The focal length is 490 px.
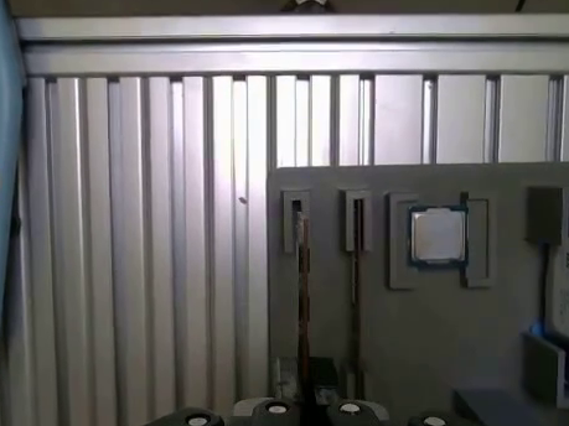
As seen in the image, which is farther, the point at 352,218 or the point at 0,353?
the point at 0,353

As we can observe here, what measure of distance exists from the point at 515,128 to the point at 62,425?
353 millimetres

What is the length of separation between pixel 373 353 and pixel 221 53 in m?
0.212

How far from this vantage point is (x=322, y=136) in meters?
0.310

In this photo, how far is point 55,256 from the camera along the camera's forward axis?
31.0 cm

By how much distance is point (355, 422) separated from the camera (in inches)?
4.32

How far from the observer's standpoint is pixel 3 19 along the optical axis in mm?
271

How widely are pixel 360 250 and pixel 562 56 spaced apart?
17.6 cm

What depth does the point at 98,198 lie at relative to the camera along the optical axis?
0.307 m

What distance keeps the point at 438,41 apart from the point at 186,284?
0.724ft

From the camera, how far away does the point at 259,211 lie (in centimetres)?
31.1

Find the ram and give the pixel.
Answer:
(301,292)

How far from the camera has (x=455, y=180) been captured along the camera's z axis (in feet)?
1.008

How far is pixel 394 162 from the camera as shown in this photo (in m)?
0.311

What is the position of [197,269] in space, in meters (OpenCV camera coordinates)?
(-0.056, 0.036, 0.312)

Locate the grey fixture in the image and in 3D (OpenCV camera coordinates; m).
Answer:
(358,330), at (0.046, 0.074, 0.309)

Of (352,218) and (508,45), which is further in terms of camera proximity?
(508,45)

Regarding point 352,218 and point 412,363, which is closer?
point 352,218

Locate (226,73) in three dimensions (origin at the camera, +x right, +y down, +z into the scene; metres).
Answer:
(-0.037, -0.088, 0.308)
